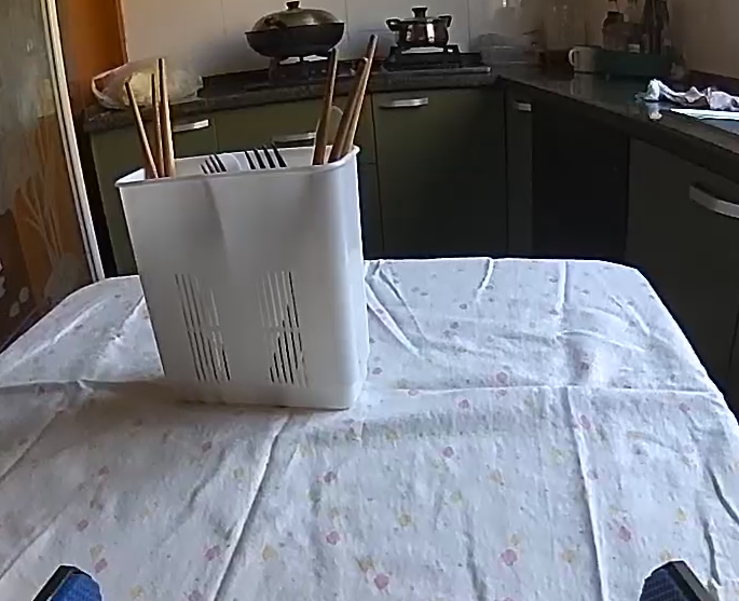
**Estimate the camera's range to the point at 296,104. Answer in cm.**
190.3 cm

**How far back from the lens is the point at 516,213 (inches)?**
78.4 in

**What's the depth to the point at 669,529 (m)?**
0.292 m

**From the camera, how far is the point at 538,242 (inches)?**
69.1 in

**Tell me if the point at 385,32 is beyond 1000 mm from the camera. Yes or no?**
Yes

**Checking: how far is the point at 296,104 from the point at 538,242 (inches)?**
31.6 in

